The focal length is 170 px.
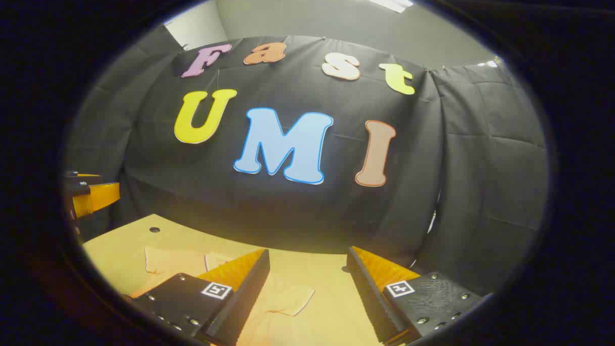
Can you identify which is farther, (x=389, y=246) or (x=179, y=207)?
(x=389, y=246)

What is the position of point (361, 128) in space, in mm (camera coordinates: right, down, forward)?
(209, -200, 588)

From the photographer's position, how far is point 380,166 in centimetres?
61.1

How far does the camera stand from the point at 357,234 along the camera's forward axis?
64.4 centimetres

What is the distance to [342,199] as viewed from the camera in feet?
2.03

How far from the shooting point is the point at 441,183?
0.58 meters

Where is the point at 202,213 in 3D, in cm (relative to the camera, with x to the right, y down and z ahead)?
(-45.0, 19.1, 56.4)

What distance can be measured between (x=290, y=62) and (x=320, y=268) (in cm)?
97.8

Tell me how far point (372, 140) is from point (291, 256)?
607mm

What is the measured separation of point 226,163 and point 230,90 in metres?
0.37

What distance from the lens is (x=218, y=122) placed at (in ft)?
1.79

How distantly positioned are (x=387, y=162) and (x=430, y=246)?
48.2 cm

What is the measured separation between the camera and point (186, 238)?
0.46m

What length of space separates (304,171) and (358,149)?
228 mm

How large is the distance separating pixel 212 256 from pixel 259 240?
9.25 inches

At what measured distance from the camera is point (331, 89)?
0.58 meters

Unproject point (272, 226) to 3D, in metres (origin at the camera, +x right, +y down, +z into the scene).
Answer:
(-0.140, 0.243, 0.604)

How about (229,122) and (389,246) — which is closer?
(229,122)

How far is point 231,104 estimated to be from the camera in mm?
560

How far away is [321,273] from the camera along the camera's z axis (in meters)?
0.46
